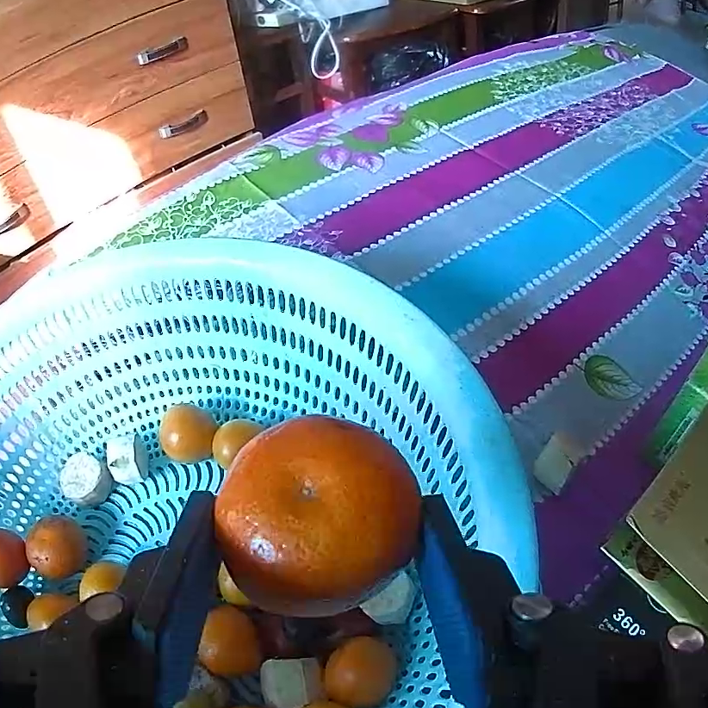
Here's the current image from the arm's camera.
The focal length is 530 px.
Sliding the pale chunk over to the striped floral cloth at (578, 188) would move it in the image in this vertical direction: up.
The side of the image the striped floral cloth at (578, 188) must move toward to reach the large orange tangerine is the left.
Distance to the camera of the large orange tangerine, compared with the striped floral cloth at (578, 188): closer.
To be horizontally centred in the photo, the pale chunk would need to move left.
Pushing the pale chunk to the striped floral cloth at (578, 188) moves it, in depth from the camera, farther
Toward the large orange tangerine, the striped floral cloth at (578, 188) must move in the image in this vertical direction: down.
